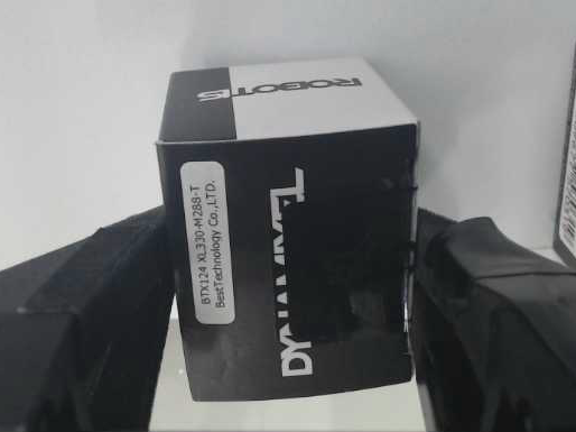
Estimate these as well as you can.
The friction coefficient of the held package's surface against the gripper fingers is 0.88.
### Need the farther of the surface at <14, 118> and the surface at <253, 227> from the camera.
the surface at <14, 118>

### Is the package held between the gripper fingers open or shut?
Shut.

### I need to know: is the surface at <137, 191> nearer the camera than the box seen at <287, 244> is? Return a boolean.
false

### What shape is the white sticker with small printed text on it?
It is a long, narrow rectangle with rounded corners.

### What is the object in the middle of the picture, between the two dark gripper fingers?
It is a small black and white cardboard box.

### is the surface at <299, 226> more distant from the lens than the surface at <529, 189>
Return a boolean.
false

### Tell me the distance from the viewpoint to the surface at <546, 103>. Don't use digits.
nineteen centimetres

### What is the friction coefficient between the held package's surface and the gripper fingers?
The friction coefficient is 0.88.

